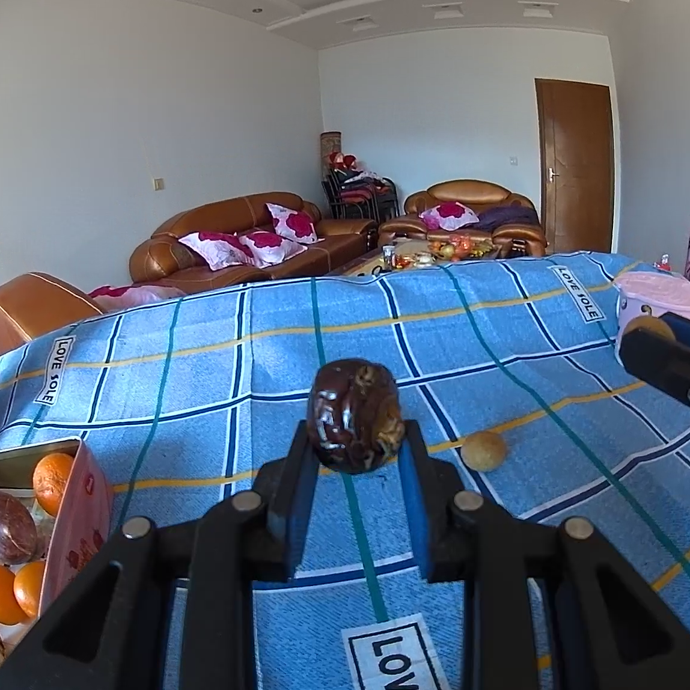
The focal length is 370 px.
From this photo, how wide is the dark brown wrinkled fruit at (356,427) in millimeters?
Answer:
About 28 mm
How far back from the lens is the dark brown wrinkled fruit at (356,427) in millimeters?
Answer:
About 103 mm
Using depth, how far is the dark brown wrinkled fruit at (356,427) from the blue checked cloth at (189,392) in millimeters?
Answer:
About 249 mm
